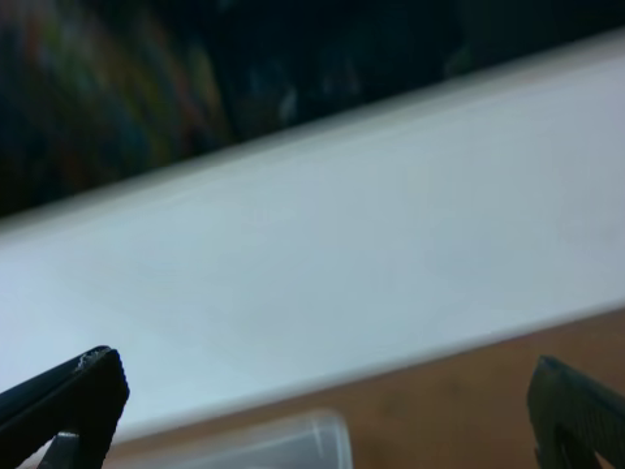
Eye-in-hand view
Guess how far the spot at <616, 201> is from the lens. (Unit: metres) 0.570 m.
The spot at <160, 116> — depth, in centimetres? 64.5 cm.
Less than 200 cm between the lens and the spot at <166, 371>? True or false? True.
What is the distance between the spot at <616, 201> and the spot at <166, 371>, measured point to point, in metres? 0.706 m.
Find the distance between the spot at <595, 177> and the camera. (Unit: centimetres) 56.2 cm.
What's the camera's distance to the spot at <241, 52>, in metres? 0.614 m.
